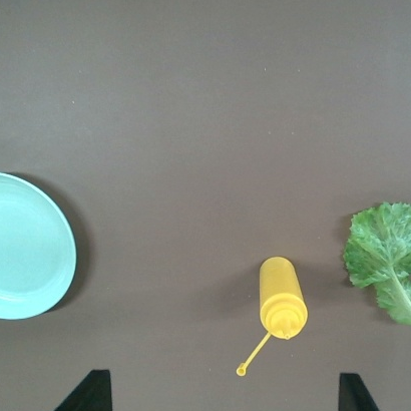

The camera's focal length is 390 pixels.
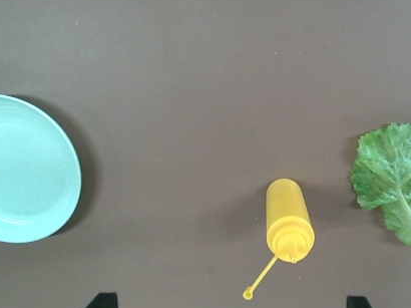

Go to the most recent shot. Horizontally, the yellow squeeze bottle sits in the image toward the right.
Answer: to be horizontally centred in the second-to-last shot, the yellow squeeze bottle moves left.
